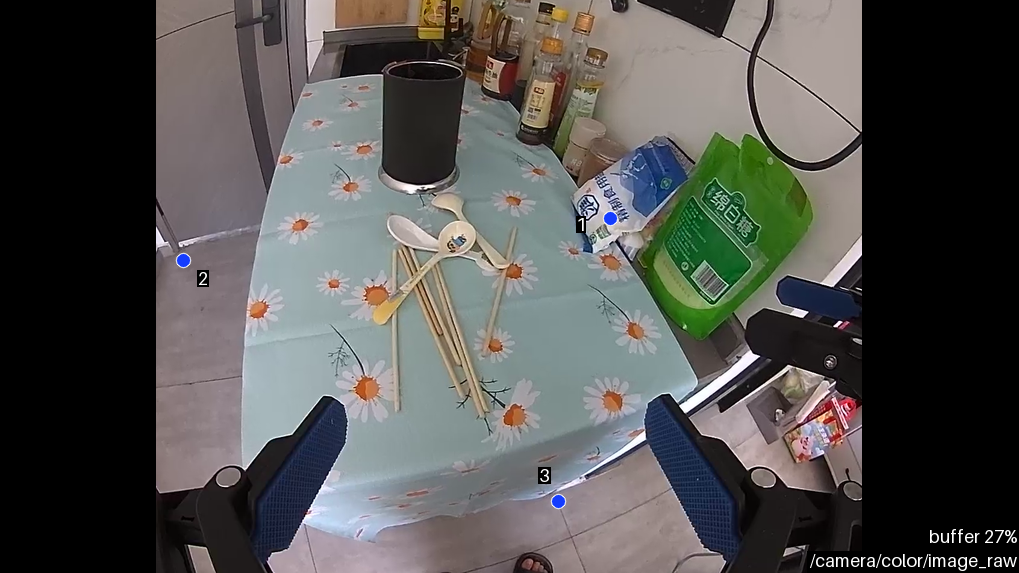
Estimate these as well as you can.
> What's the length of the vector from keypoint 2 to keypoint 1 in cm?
195.2
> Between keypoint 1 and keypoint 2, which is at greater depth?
keypoint 2
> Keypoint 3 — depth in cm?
105.3
